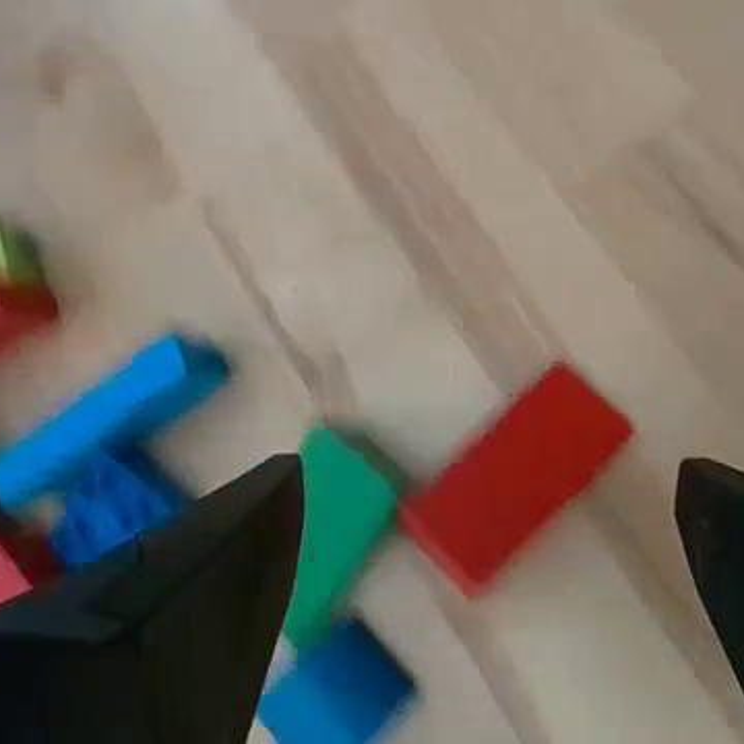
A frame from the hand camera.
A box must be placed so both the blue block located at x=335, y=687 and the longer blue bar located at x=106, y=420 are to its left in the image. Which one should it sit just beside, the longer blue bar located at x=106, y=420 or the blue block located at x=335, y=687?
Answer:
The blue block.
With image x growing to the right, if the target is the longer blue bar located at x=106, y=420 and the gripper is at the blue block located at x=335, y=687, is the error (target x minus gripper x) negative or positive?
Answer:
Negative.
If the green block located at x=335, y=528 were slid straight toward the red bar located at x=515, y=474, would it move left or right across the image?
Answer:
Right.
